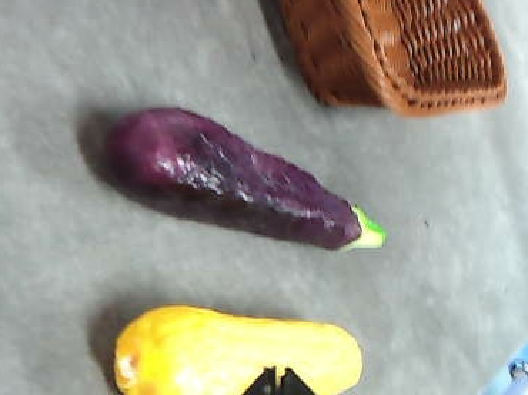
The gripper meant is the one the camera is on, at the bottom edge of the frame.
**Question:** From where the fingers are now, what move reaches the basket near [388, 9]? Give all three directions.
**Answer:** Right by 8.1 centimeters, up by 7.7 centimeters, forward by 39.6 centimeters

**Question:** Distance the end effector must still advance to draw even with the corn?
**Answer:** 10.1 centimeters

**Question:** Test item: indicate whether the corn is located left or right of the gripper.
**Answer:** Left

